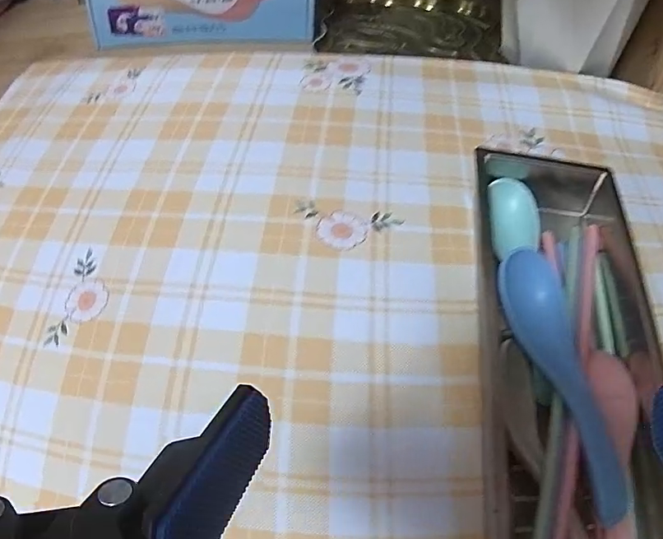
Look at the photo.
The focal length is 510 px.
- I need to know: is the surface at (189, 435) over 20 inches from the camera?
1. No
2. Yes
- 1
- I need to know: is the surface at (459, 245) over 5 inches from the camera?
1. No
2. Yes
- 2
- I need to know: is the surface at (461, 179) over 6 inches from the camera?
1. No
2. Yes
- 2
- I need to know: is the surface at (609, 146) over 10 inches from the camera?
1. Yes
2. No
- 1
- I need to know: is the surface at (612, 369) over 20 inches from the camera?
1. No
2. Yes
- 1
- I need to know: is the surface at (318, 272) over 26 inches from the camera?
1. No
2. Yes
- 1
